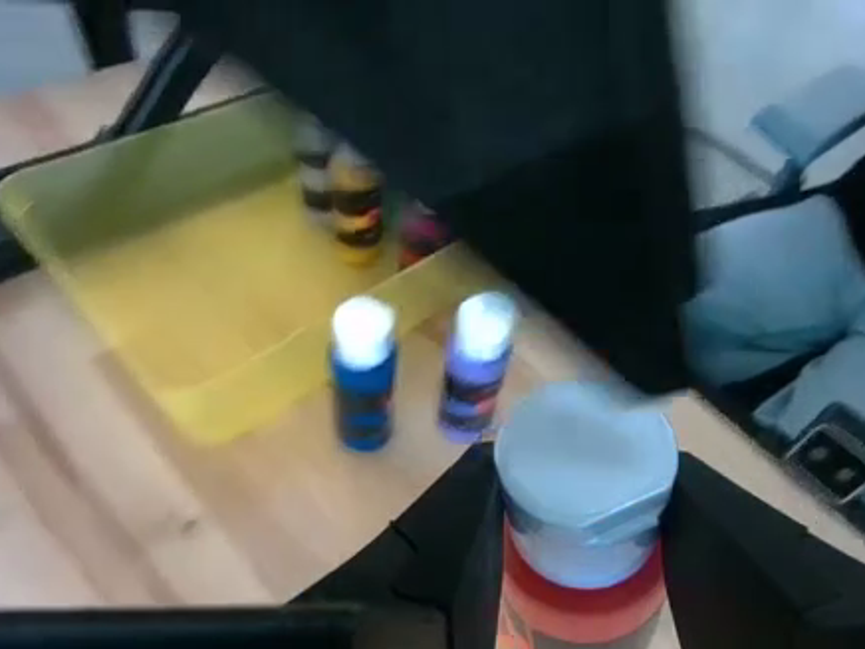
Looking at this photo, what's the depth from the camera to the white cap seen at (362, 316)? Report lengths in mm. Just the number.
299

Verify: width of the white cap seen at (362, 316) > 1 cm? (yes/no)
yes

